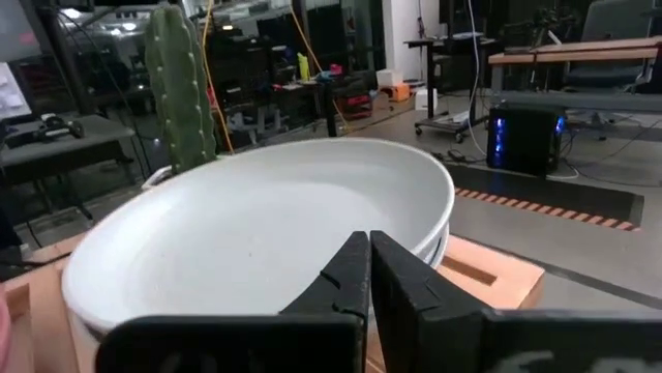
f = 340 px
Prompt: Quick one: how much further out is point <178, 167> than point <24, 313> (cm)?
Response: Estimated 25.1 cm.

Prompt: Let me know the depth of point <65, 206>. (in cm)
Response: It's 273.5 cm away.

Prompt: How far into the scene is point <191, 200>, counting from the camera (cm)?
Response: Approximately 22.7 cm.

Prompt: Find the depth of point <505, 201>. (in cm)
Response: It's roughly 206.1 cm from the lens.

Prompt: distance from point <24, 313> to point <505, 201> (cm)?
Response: Approximately 223.4 cm.

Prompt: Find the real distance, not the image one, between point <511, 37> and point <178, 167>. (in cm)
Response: Around 263.6 cm, point to point.

